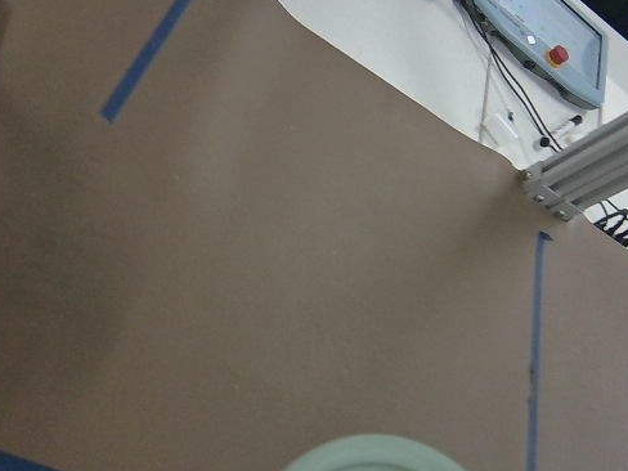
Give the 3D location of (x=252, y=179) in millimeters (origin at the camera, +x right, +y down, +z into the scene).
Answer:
(-44, -40, 430)

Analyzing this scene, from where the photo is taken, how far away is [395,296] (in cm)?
45.7

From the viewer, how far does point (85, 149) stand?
1.221 ft

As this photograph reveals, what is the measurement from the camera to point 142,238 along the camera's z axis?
0.369 metres

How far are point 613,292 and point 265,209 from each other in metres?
0.402

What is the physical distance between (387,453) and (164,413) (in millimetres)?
221

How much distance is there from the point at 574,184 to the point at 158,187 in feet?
1.305

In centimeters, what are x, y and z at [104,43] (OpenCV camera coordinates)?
(-14.3, -13.2, 41.1)

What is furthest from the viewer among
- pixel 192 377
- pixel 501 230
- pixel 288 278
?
pixel 501 230

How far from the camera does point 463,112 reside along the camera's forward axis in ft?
2.580

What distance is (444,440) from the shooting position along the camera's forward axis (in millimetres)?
427

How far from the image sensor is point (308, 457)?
0.466 feet

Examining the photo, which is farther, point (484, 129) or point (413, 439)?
point (484, 129)

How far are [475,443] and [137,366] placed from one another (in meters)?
0.253

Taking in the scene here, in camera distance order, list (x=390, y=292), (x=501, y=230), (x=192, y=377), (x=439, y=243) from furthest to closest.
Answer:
(x=501, y=230) > (x=439, y=243) > (x=390, y=292) > (x=192, y=377)

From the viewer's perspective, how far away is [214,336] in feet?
1.207

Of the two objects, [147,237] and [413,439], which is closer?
[147,237]

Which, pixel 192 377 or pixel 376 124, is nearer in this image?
pixel 192 377

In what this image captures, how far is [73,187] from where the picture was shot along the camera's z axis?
0.359 meters

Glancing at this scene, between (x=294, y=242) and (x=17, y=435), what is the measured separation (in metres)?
0.205

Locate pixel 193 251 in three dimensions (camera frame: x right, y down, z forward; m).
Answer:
(-0.076, 0.010, 0.383)

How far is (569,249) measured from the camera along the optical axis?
0.604 meters

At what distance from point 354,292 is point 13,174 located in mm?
233
